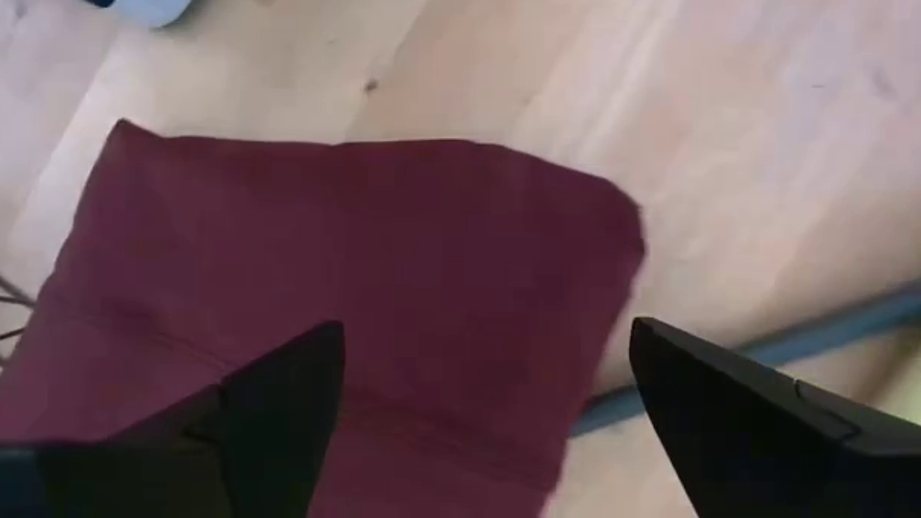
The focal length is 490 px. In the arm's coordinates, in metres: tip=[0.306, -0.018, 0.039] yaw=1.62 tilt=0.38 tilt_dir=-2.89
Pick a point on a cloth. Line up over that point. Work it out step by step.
Cloth: at (446, 243)
Going straight down, the gripper lands at: (483, 317)
Offset right in the picture ≈ -0.011 m
Offset up in the picture ≈ 0.022 m
Picture right, in the arm's axes = (cos(yaw), sin(yaw)) = (cos(1.62), sin(1.62)) = (-0.049, 0.999)
Picture up, in the arm's axes = (-sin(yaw), cos(yaw)) = (-0.999, -0.049)
Move = offset right × picture right + offset up × picture up = -0.011 × (-0.049, 0.999) + 0.022 × (-0.999, -0.049) = (-0.021, -0.012) m
Goal = tip + move = (0.306, -0.018) + (-0.021, -0.012) = (0.285, -0.030) m
Distance to move = √((-0.021)² + (-0.012)²) = 0.024 m
Lined up to begin with (within 0.02 m)? 0.024 ≥ 0.02, so no
